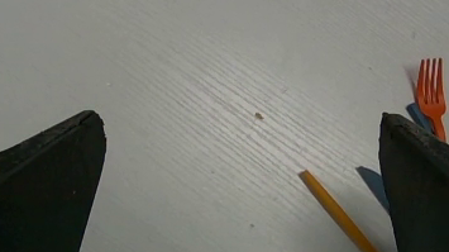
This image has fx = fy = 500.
| remaining stroke from fingertips to the fork at 431,101 (millimeters) | 156 |
| the fork at 431,101 lateral side relative to the gripper | right |
